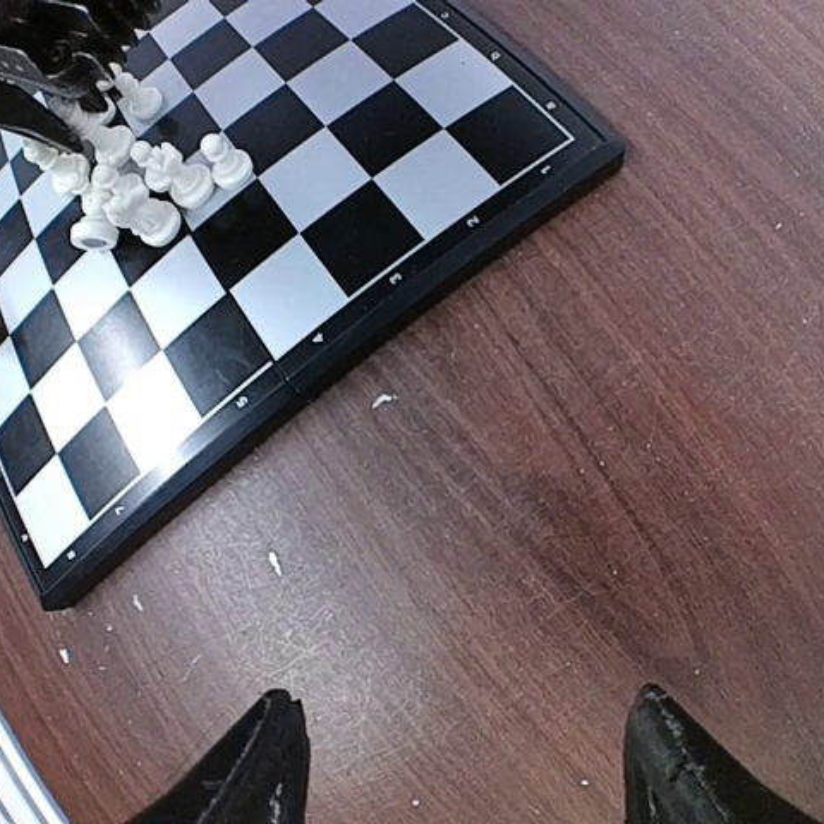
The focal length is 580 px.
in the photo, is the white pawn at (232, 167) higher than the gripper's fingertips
yes
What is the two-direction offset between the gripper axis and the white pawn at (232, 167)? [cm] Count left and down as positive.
(8.4, -9.1)
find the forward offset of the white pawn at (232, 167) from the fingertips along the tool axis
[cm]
14.9
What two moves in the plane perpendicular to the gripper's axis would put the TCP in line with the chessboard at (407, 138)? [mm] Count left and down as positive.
(18, -98)
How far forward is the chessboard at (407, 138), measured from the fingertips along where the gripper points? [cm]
15.2
